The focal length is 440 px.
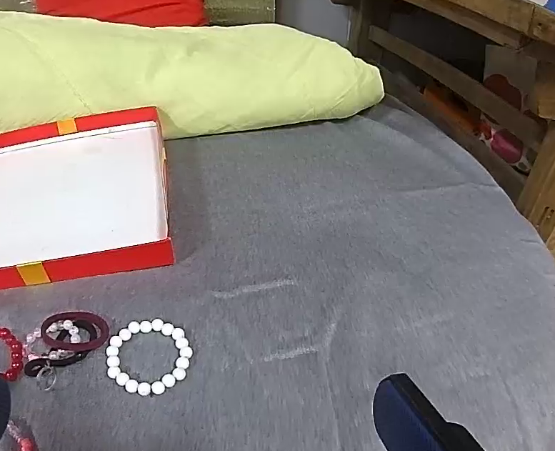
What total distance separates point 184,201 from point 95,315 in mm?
176

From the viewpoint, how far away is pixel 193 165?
0.524 meters

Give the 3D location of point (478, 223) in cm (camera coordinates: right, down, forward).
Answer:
(24.5, -0.5, 49.2)

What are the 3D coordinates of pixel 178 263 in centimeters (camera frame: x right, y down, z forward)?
(-8.9, 3.4, 38.9)

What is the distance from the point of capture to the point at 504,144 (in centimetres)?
83.2

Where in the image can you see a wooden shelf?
(538, 26)

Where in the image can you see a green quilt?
(75, 71)

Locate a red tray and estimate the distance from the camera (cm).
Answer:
(38, 274), 34.7 cm

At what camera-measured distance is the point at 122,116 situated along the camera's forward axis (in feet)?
1.796

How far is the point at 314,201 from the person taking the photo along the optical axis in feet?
1.599

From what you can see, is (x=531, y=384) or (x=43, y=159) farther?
(x=43, y=159)

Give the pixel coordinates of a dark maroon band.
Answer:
[76, 324]

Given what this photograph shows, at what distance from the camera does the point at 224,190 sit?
486 mm

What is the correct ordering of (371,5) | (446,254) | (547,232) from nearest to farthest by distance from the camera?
(446,254)
(547,232)
(371,5)

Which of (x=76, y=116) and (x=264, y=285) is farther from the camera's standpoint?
(x=76, y=116)

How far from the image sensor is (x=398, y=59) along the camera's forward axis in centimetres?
113.1

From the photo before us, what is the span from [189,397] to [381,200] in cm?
31.3

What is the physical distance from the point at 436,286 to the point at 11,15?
775 mm

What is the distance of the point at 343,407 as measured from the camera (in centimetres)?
29.9

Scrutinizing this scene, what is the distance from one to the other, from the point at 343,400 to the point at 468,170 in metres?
0.414

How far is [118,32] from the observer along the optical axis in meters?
0.570
